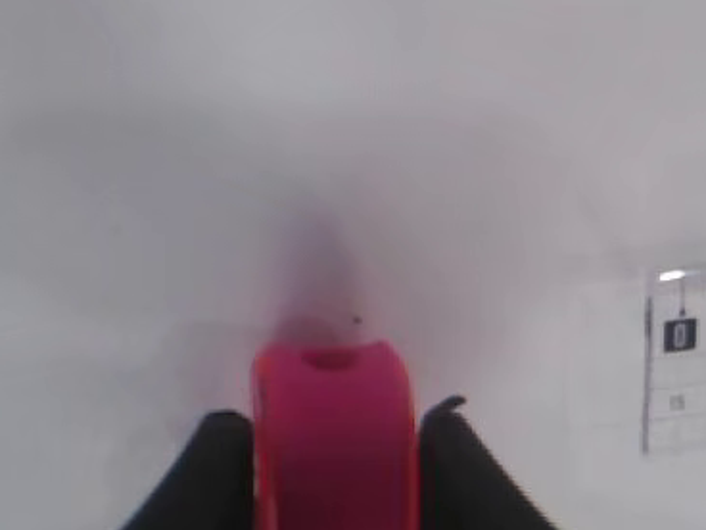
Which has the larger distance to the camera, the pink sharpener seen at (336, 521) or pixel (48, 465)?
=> pixel (48, 465)
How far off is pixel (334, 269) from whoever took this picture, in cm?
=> 13.5
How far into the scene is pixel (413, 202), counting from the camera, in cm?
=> 13.4
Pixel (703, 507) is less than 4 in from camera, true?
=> no
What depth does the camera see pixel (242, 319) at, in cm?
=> 13.5
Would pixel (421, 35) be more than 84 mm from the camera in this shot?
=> yes
